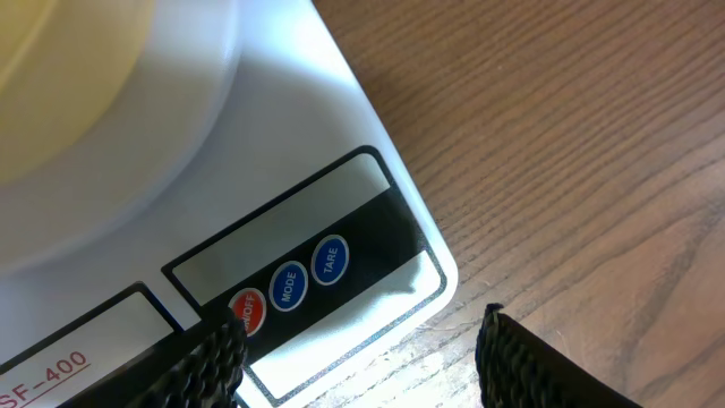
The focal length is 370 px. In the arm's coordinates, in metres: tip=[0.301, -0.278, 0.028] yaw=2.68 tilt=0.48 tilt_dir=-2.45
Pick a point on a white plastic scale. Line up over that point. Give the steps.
White plastic scale: at (265, 221)
Going straight down, the gripper lands at: (349, 311)
Offset right in the picture ~ -0.025 m
Offset up in the picture ~ 0.029 m
Picture right, in the arm's axes = (cos(yaw), sin(yaw)) = (cos(2.68), sin(2.68)) = (-0.895, 0.445)
Picture up, in the arm's axes = (-sin(yaw), cos(yaw)) = (-0.445, -0.895)
Move = offset right * picture right + offset up * picture up = -0.025 * (-0.895, 0.445) + 0.029 * (-0.445, -0.895) = (0.009, -0.037) m
New position = tip + move = (0.301, -0.278) + (0.009, -0.037) = (0.310, -0.315) m
Distance to move = sqrt(0.009**2 + (-0.037)**2) = 0.038 m
Lined up before moving (within 0.02 m)? 0.038 >= 0.02, so no
